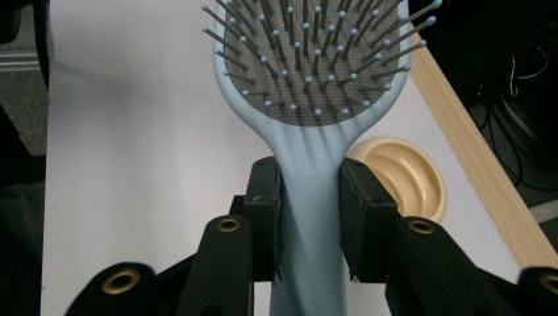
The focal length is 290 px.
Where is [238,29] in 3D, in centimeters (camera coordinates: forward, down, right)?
(9.5, -4.3, -1.3)

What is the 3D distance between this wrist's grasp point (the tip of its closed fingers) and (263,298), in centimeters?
21.4

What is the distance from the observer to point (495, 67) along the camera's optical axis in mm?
1217

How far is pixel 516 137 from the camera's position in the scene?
4.658 ft

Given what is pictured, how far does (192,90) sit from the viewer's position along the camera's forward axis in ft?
1.212

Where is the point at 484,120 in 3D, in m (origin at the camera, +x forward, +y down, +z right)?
(1.435, -0.196, 1.047)

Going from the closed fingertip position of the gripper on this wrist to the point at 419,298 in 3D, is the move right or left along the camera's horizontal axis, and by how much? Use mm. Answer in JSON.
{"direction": "right", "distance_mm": 18}

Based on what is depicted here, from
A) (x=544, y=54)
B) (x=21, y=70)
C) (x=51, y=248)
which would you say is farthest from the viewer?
(x=544, y=54)

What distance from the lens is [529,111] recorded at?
4.674ft

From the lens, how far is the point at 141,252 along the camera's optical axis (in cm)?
27.8

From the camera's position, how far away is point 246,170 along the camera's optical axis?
337 millimetres

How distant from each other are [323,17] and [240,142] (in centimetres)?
26.5

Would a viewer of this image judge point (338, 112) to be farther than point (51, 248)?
No

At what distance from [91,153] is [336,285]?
31.5cm

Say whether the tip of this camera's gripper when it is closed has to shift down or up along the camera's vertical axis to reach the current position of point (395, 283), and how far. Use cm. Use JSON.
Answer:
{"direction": "down", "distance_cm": 2.2}

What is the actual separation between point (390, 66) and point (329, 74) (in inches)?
0.82

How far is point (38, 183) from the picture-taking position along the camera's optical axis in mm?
385

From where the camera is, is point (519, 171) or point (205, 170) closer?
point (205, 170)

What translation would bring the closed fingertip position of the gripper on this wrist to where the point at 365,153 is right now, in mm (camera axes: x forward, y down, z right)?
(147, -13, 70)

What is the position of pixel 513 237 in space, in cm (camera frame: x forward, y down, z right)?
(38.8, 10.8, 32.3)

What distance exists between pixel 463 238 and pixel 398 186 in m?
0.139

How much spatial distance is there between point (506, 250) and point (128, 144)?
18.79 inches

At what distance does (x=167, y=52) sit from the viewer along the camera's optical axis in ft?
1.273

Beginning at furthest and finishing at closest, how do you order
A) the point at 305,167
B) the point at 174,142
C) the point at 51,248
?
the point at 174,142 → the point at 51,248 → the point at 305,167

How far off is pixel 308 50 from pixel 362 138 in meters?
0.308

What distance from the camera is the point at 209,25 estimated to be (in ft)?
1.390
